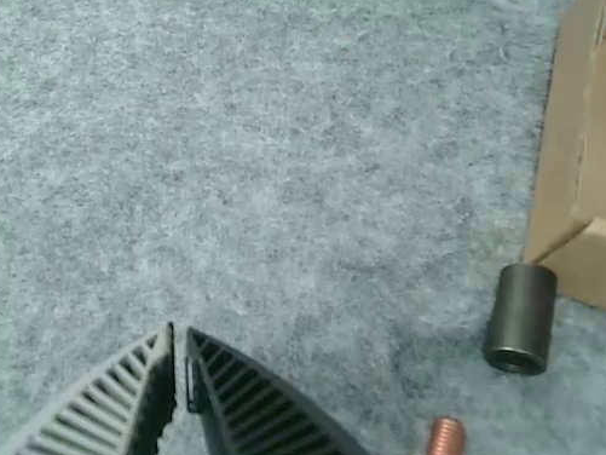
The overall length of the loose sleeve works out to four centimetres.
